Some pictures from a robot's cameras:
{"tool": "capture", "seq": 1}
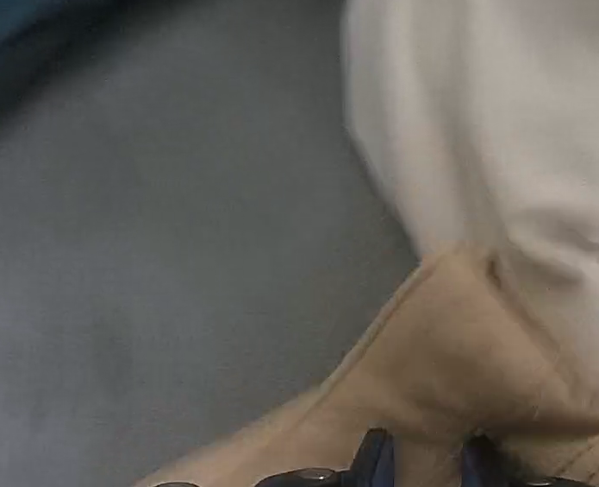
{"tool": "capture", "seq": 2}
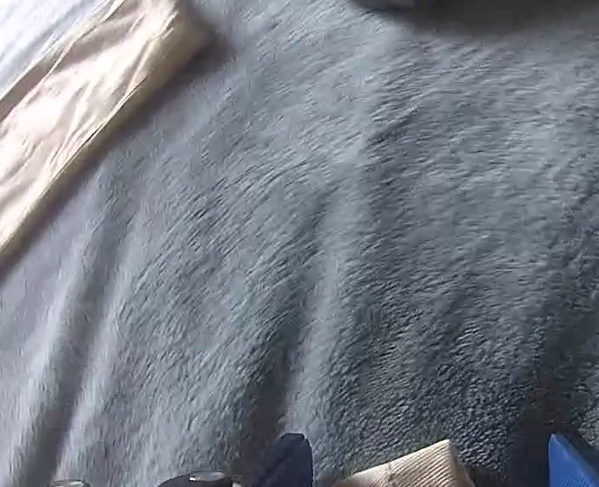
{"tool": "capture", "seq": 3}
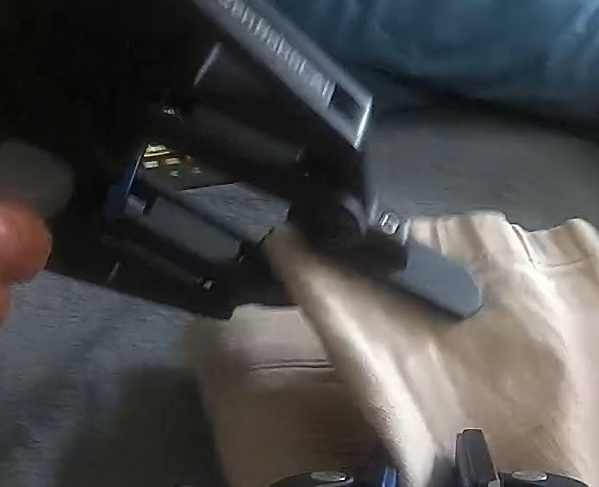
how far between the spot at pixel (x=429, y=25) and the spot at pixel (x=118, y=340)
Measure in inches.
13.0 in
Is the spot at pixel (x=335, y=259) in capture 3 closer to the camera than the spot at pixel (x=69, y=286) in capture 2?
yes
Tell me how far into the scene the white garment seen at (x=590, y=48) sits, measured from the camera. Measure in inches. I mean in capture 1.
5.2 in
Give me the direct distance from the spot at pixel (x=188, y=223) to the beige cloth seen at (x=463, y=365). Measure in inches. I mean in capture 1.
5.0 in
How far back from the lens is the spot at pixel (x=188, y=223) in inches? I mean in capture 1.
8.5 in
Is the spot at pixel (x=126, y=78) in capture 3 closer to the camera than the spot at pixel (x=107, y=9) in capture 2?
yes
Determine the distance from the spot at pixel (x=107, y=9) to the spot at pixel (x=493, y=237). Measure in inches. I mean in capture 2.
14.9 in
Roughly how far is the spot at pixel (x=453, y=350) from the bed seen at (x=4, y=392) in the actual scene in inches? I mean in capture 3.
6.0 in
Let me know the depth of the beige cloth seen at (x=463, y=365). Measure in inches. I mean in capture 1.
4.4 in
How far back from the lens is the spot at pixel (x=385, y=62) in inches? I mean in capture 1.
7.7 in
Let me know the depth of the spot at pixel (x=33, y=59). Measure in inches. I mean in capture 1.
13.3 in
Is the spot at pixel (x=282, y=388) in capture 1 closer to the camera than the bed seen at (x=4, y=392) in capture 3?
yes
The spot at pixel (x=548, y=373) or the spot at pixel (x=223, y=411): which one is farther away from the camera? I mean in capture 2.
the spot at pixel (x=223, y=411)
